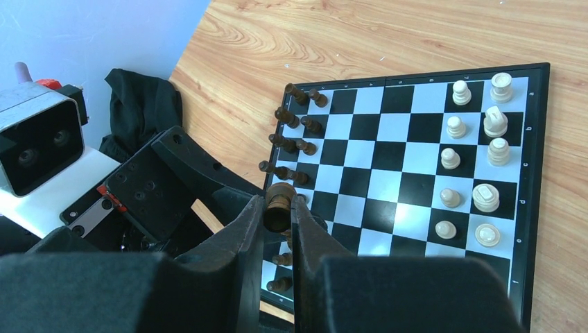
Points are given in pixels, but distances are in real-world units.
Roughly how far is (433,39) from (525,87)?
113mm

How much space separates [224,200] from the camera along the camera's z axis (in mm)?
200

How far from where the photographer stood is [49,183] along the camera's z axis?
164 millimetres

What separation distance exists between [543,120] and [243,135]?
0.357 m

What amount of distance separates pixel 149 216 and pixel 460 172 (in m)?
0.259

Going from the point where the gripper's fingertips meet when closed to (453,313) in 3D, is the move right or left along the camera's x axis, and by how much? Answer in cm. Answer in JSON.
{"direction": "right", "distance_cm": 2.2}

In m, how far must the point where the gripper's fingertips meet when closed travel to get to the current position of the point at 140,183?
0.092

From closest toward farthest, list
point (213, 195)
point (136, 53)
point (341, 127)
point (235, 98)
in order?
point (213, 195) < point (341, 127) < point (235, 98) < point (136, 53)

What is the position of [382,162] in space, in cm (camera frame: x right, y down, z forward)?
(9.6, -0.2, 31.4)

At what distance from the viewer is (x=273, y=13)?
491 mm

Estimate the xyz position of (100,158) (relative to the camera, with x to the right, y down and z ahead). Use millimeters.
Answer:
(-119, -4, 184)

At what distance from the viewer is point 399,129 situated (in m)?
0.313

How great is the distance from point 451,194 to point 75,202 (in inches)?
10.69

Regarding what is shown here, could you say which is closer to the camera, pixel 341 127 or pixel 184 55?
pixel 341 127

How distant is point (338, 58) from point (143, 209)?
31.7 cm

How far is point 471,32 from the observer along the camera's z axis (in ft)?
1.021

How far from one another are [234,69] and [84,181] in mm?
380

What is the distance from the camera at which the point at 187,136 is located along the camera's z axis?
202 millimetres

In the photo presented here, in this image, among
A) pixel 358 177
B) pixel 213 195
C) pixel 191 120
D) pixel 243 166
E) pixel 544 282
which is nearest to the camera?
pixel 213 195

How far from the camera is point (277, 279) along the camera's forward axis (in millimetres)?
351

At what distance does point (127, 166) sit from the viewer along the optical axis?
0.582 ft

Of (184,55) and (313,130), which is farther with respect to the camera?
(184,55)

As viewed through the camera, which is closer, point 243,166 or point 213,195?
point 213,195

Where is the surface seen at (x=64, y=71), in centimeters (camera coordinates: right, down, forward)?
(-41.3, -17.0, 53.7)

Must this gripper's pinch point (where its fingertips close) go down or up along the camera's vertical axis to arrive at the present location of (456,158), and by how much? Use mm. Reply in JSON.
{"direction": "up", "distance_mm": 25}

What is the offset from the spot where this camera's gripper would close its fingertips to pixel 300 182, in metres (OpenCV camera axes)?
(0.017, 0.002, 0.207)

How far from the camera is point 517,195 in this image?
0.804ft
